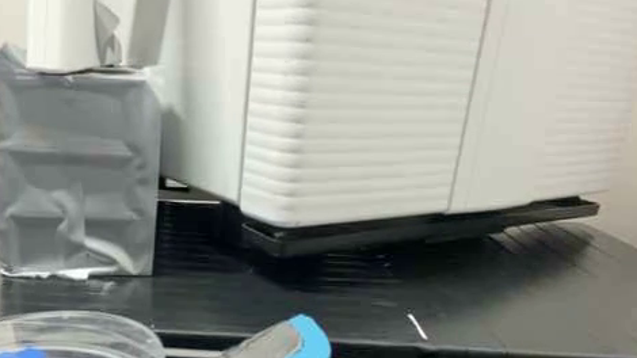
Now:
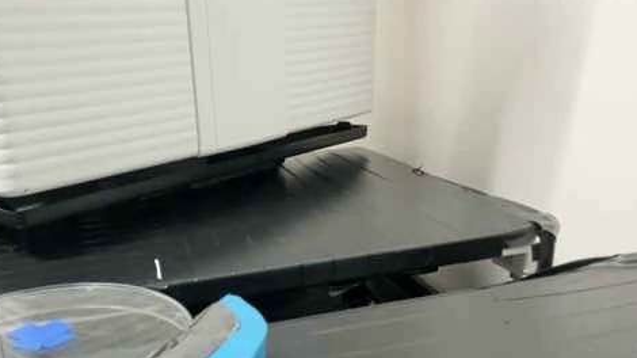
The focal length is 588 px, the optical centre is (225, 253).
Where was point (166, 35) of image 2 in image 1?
[450, 92]
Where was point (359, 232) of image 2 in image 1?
[634, 330]
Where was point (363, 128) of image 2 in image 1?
[595, 205]
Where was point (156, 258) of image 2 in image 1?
[409, 313]
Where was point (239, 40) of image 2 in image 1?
[512, 103]
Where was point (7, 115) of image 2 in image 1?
[302, 146]
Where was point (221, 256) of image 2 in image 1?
[481, 326]
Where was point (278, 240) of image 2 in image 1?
[539, 320]
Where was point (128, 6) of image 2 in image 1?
[426, 60]
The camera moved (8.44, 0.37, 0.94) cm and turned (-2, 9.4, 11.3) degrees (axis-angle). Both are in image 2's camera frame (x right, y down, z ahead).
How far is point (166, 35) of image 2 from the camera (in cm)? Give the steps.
In image 1: (450, 92)
Lens distortion: small
Without the rotation = (450, 92) rotated by (2, -9.4, -11.3) degrees = (311, 47)
Parallax in x = 311 - 166 = 145 px
Pixels from centre = 311 - 225 = 86 px
Depth = (focal length * move right - pixels from centre * move ahead) / parallax = (588 * 8.44 - 86 * 0.94) / 145 = (4962.72 - 80.84) / 145 = 4881.88 / 145 = 33.7 cm
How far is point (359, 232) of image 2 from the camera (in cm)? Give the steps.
In image 1: (634, 330)
Lens distortion: too large to triangulate
Estimated depth: about 32.7 cm
